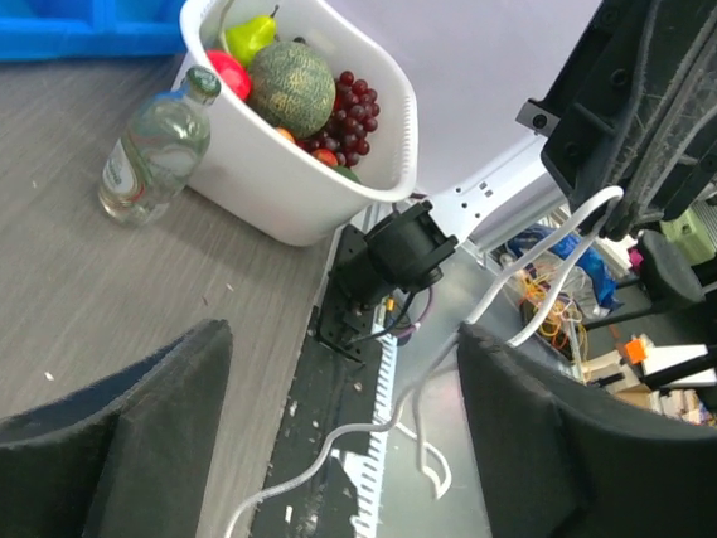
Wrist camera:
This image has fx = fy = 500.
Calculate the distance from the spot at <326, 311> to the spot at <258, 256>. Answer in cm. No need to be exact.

About 10 cm

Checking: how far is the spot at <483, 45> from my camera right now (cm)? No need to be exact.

About 69 cm

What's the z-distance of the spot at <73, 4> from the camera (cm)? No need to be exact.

About 48 cm

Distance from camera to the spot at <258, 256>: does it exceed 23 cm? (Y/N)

Y

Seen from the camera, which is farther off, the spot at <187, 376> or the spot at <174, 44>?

The spot at <174, 44>

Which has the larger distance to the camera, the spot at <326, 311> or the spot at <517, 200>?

The spot at <517, 200>

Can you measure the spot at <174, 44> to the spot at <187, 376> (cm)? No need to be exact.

About 61 cm

